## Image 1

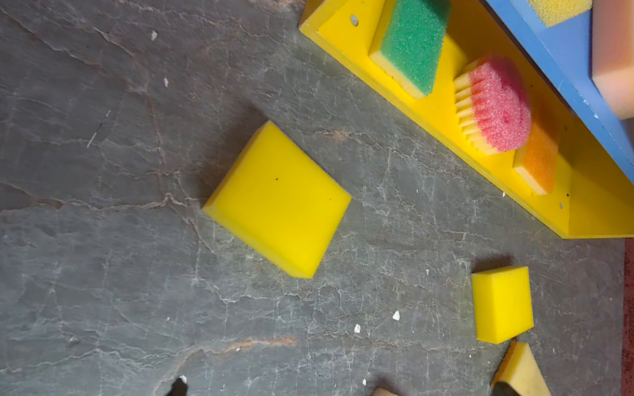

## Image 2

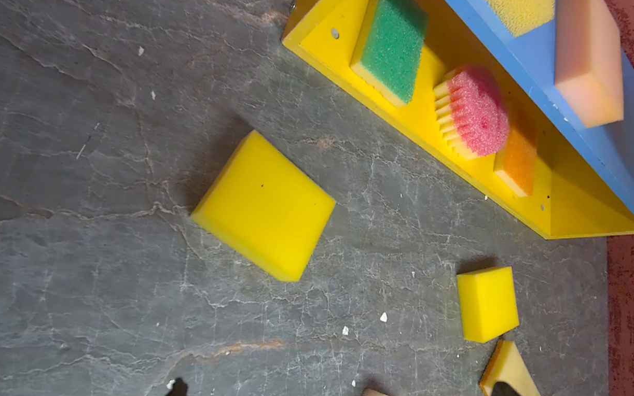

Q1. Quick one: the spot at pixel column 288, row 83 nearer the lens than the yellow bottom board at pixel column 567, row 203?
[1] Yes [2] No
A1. 1

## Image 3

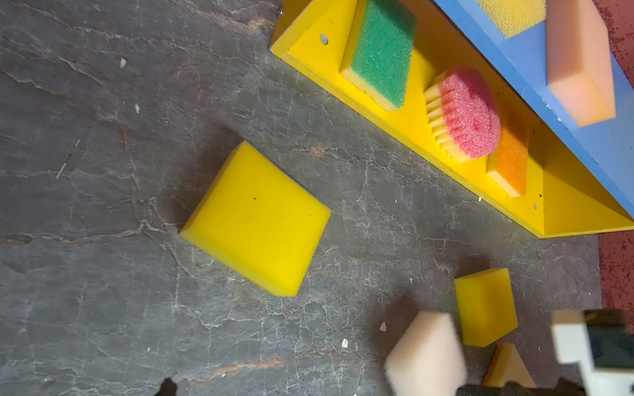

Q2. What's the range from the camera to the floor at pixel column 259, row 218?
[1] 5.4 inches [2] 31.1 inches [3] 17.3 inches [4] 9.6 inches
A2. 4

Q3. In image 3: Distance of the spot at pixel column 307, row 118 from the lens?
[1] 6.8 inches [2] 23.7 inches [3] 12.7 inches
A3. 3

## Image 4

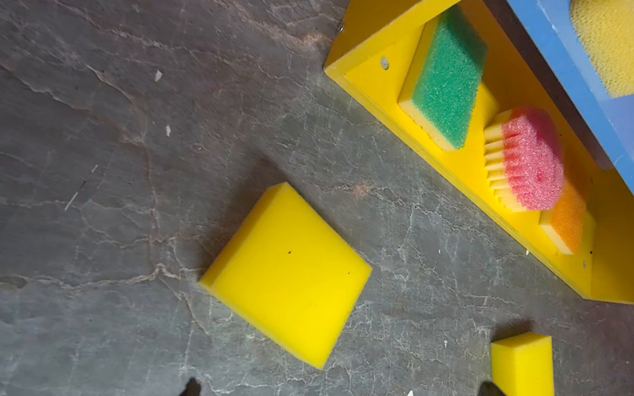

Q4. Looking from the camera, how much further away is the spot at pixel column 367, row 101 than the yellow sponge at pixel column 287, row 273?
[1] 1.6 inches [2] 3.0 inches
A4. 2

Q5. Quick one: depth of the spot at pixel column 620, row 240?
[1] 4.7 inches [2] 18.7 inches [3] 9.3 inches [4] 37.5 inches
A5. 2

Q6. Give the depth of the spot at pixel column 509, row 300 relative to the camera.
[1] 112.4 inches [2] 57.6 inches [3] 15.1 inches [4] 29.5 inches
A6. 3

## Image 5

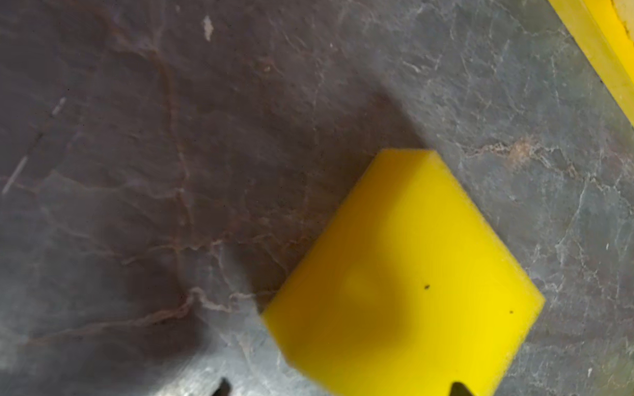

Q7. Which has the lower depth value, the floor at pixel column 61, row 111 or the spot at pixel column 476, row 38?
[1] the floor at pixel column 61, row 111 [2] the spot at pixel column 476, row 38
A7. 1

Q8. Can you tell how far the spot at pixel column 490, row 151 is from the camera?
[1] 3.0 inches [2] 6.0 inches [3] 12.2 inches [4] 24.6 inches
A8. 2

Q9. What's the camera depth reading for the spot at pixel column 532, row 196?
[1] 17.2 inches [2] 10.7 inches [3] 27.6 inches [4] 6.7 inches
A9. 4

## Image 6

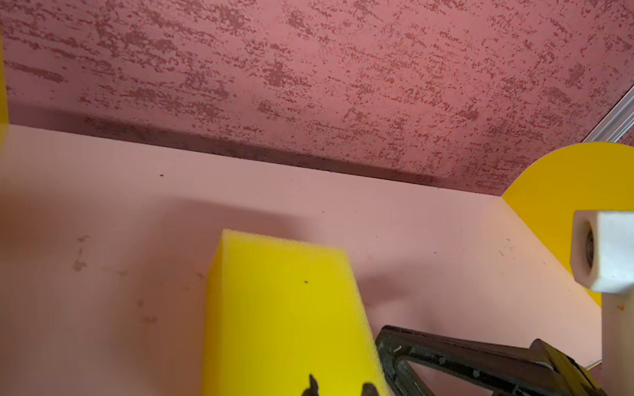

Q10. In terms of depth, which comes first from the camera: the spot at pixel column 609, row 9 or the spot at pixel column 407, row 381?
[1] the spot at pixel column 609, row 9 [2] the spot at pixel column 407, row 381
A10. 2

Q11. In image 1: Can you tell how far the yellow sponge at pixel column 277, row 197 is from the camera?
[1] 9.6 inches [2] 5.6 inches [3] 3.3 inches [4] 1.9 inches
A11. 1

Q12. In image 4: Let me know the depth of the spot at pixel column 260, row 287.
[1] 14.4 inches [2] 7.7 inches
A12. 2

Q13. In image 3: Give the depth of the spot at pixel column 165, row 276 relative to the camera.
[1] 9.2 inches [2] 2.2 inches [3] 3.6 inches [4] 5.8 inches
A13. 1

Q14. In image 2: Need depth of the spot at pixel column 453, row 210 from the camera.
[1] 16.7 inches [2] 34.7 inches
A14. 1

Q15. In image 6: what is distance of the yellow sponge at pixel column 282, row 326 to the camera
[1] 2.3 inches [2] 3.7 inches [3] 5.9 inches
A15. 3

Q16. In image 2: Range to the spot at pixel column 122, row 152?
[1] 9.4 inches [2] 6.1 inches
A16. 1

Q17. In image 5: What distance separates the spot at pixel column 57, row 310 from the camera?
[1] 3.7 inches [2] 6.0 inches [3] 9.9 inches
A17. 1

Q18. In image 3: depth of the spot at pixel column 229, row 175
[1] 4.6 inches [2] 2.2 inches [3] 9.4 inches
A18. 3

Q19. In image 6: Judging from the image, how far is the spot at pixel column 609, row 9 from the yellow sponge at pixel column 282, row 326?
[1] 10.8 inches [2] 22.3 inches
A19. 2

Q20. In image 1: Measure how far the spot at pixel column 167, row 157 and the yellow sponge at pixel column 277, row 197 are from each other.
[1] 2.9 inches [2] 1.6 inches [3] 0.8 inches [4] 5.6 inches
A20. 1

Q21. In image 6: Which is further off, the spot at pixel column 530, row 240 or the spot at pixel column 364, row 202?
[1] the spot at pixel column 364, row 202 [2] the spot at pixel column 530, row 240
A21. 2

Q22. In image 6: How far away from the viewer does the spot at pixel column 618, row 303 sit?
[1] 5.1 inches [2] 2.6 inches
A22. 1

